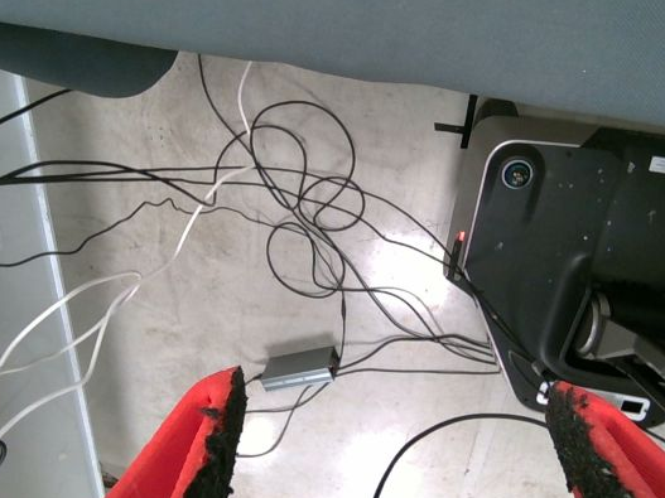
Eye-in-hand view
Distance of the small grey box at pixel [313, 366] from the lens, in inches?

The camera is 54.7 in from the small grey box at pixel [313, 366].

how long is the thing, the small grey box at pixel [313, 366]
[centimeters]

Roughly 22.6 cm.

